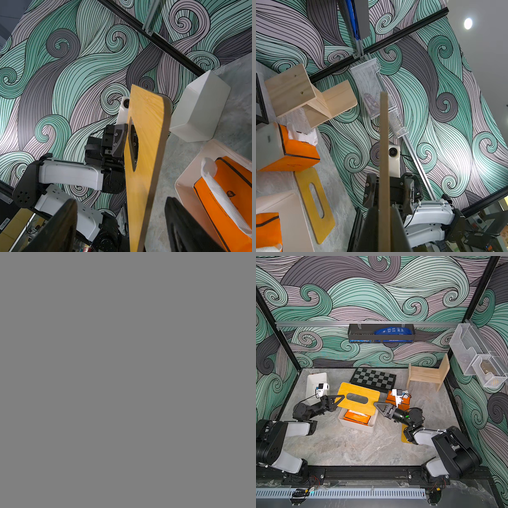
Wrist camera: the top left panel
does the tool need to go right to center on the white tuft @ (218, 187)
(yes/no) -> yes
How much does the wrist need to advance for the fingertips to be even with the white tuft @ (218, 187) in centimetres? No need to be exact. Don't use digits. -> nine centimetres
